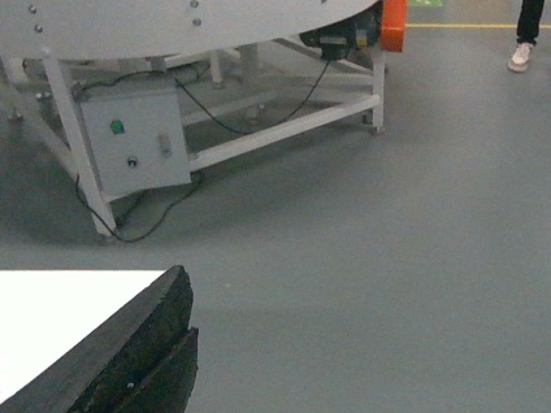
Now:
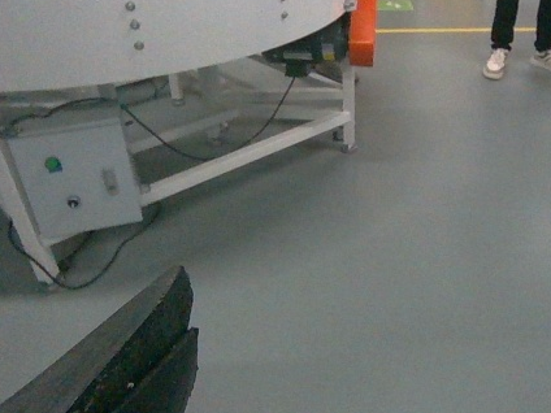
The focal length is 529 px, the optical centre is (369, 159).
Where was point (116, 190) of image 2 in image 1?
[169, 153]
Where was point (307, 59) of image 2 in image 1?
[341, 43]
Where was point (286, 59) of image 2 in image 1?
[322, 43]
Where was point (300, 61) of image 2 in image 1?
[335, 46]
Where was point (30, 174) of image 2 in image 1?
[97, 135]
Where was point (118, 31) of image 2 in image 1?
[180, 8]
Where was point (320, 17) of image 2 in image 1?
[355, 3]
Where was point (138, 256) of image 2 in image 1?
[184, 217]
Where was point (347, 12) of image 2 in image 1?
[380, 0]
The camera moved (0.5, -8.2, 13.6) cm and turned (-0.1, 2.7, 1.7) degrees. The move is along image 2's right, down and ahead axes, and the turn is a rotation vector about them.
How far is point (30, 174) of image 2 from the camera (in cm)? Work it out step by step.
Match in image 1: (97, 135)
Lens distortion: small
With the camera's turn undone = (97, 135) rotated by (0.1, -2.7, -1.7) degrees = (64, 142)
Disparity in x = 64 - 30 = 34 px
Pixels from centre = 64 - 369 = -305 px
Depth = (focal length * move right - pixels from centre * move ahead) / disparity = (529 * 0.5 - (-305) * 13.6) / 34 = (264.5 - (-4148)) / 34 = 4412.5 / 34 = 129.8 cm
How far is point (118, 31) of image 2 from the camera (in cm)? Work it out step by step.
Match in image 1: (180, 8)
Lens distortion: small
With the camera's turn undone = (180, 8) rotated by (0.1, -2.7, -1.7) degrees = (147, 10)
Disparity in x = 147 - 118 = 29 px
Pixels from centre = 147 - 369 = -222 px
Depth = (focal length * move right - pixels from centre * move ahead) / disparity = (529 * 0.5 - (-222) * 13.6) / 29 = (264.5 - (-3019.2)) / 29 = 3283.7 / 29 = 113.2 cm
